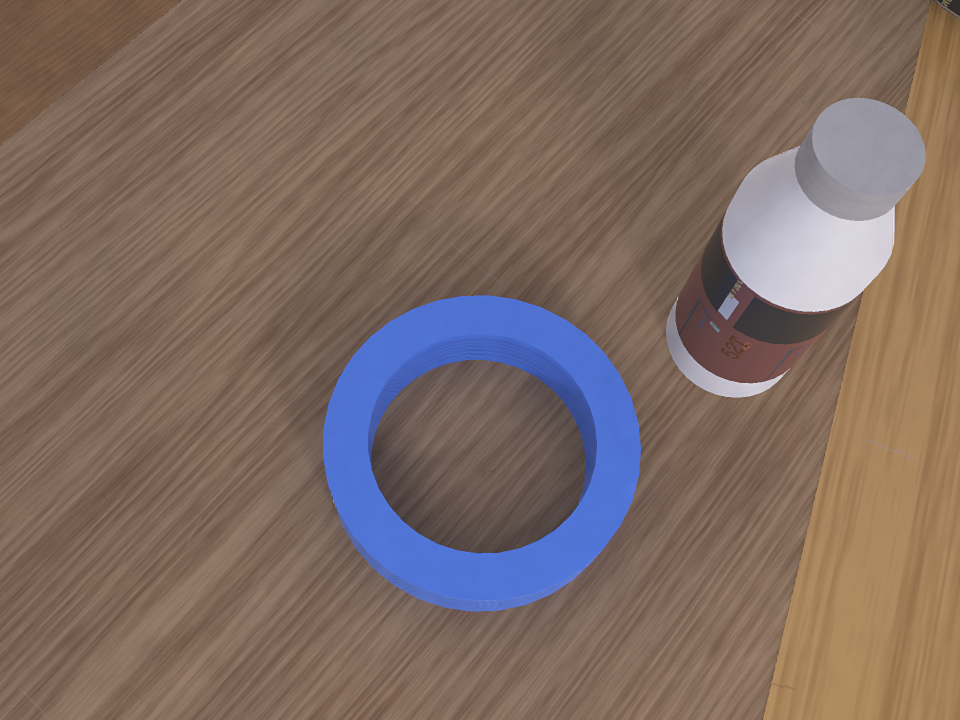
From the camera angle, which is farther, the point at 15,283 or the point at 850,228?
the point at 15,283

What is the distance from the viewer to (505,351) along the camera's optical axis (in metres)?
0.358

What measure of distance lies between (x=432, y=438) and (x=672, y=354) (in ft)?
0.310

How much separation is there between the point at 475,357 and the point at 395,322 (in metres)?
0.036

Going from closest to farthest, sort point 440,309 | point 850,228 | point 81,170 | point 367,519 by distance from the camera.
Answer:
point 850,228 < point 367,519 < point 440,309 < point 81,170

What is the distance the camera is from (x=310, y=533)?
34.0 cm

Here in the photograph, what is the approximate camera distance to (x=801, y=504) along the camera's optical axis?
35.5 cm

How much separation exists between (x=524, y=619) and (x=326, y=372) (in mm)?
112

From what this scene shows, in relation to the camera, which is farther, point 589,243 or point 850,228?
point 589,243

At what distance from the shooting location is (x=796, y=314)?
30.1 centimetres

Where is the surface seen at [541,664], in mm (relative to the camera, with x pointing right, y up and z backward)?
(20, -100, -329)

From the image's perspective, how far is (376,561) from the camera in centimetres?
31.8

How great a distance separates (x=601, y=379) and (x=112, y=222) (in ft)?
0.637

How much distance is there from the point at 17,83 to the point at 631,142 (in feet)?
4.197

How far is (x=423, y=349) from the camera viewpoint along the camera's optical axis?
0.343 metres

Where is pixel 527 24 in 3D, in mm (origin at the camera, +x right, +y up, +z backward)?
(20, 143, -428)

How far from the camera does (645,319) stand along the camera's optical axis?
1.241 ft

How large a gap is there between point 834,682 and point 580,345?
0.459 feet

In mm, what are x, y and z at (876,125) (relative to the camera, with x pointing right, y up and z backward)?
(104, 62, -264)

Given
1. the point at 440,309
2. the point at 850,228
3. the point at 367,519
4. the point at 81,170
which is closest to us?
the point at 850,228

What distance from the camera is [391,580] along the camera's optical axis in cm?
33.0

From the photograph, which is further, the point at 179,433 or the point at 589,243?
the point at 589,243

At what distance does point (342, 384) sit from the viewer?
13.22 inches
